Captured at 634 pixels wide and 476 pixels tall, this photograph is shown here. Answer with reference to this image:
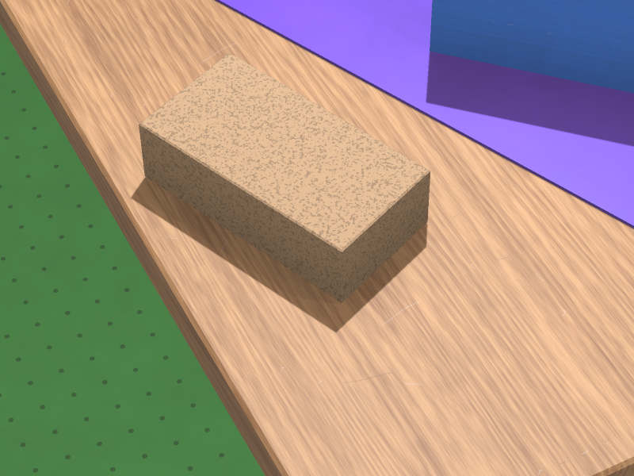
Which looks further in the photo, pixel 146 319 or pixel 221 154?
pixel 146 319

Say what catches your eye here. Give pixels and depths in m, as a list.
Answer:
- box (285, 175): 0.826 m

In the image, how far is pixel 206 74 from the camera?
87.0 centimetres

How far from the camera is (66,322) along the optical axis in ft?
5.877

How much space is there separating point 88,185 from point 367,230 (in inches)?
44.92

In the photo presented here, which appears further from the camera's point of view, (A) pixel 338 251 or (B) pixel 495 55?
(B) pixel 495 55

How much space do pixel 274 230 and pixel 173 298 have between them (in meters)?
0.058

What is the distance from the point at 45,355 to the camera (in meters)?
1.764

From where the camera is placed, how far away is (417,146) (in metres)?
0.889

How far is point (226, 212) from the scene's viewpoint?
2.768 ft

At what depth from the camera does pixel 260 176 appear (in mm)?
825

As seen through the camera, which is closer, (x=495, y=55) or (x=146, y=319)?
(x=495, y=55)

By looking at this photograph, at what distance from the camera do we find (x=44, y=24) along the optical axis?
3.116ft

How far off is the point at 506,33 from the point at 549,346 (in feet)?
0.596

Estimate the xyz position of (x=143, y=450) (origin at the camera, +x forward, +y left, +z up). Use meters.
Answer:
(1.690, 0.164, -0.199)

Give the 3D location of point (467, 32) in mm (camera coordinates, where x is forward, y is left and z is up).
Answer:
(914, -76, 104)

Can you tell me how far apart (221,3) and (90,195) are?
0.967 metres

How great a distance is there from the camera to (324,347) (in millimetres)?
807
